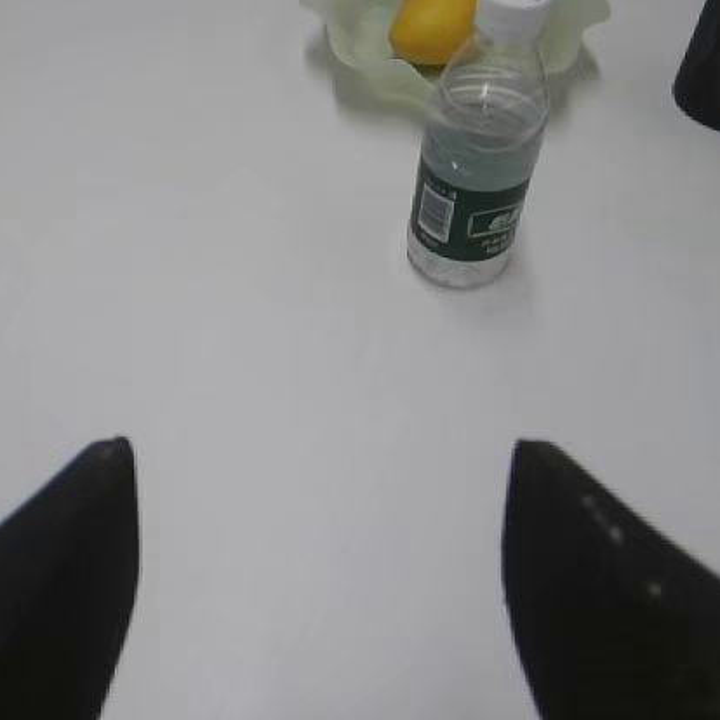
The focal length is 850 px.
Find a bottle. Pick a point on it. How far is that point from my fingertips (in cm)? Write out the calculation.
Where the fingertips would meet: at (318, 524), depth ~ 12.0 cm
Bottle: at (486, 124), depth ~ 40.2 cm
Ahead = object depth - fingertip depth = 40.2 - 12.0 = 28.2 cm
Right of the fingertips ~ 8.5 cm
Down from the fingertips ~ -10.5 cm
Total distance = sqrt(ahead**2 + right**2 + down**2) = sqrt(28.2**2 + 8.5**2 + (-10.5)**2) = 31.3 cm
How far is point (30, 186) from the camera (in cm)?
53.5
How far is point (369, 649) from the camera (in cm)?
35.2
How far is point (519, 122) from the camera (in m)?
0.403
